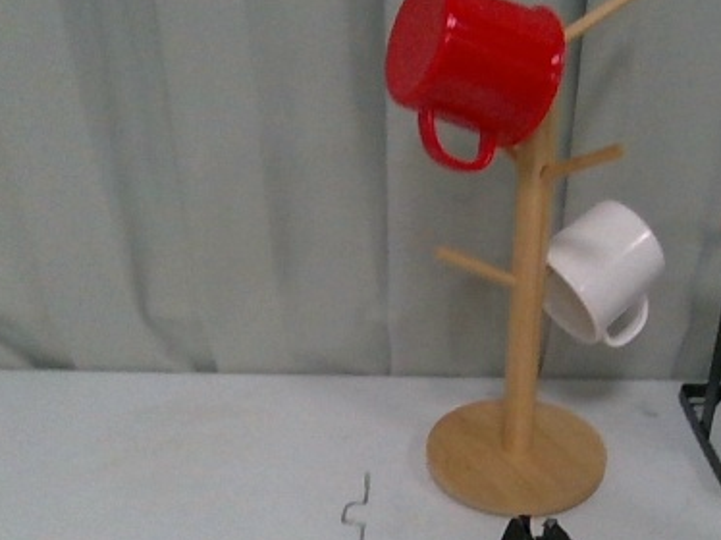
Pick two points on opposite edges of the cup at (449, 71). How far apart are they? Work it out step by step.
Physical size: about 8.7 cm
Edges: (388, 51), (549, 104)
Apparent size = sqrt((549 - 388)^2 + (104 - 51)^2) = 169 px
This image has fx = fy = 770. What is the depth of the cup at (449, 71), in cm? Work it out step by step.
Depth = focal length * physical size / apparent size = 770 * 8.7 / 169 = 39.6 cm
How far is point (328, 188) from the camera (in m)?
0.54
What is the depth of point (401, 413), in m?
0.60
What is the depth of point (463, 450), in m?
0.54
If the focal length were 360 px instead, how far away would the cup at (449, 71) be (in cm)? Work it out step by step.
Depth = focal length * physical size / apparent size = 360 * 8.7 / 169 = 18.5 cm
